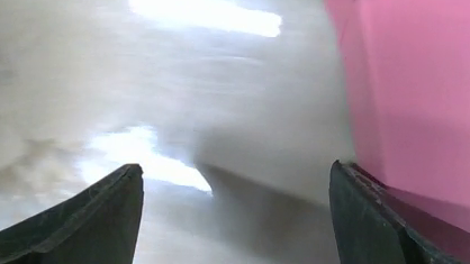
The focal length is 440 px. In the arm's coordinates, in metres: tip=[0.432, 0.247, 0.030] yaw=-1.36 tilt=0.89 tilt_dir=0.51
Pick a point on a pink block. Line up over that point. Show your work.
Pink block: pixel (466, 39)
Where the gripper would land: (247, 167)
Offset right in the image ≈ 0.070 m
Offset up in the image ≈ 0.041 m
Image right, in the arm's axes = (cos(yaw), sin(yaw)) = (cos(-1.36), sin(-1.36)) = (0.209, -0.978)
Image up, in the arm's axes = (-sin(yaw), cos(yaw)) = (0.978, 0.209)
Move = offset right * image right + offset up * image up = 0.070 * (0.209, -0.978) + 0.041 * (0.978, 0.209) = (0.055, -0.060) m
New position = tip + move = (0.432, 0.247) + (0.055, -0.060) = (0.487, 0.187) m
Length of the move = sqrt(0.055^2 + (-0.060)^2) = 0.081 m
Lined up before moving (within 0.02 m)? 0.081 >= 0.02, so no
